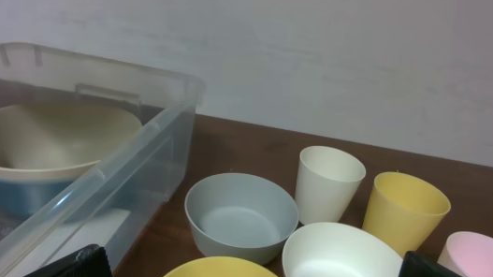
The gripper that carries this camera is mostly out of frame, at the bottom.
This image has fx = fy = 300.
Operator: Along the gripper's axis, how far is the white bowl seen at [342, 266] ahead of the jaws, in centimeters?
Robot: 17.3 cm
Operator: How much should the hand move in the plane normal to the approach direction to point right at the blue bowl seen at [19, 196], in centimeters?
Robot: 20.6 cm to the left, 6.7 cm down
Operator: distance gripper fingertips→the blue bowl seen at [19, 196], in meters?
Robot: 0.267 m
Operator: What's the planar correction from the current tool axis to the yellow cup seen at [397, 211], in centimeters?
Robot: 14.4 cm to the right, 9.6 cm down
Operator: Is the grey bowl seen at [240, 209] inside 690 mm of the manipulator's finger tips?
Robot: Yes
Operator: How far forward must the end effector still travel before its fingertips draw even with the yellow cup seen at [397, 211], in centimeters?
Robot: 17.9 cm
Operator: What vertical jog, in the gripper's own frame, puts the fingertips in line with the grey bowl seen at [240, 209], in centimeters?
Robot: 14.0 cm down
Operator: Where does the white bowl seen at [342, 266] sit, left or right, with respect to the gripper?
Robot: Right
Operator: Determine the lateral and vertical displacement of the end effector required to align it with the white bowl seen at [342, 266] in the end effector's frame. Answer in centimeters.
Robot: 9.7 cm to the right, 16.0 cm down
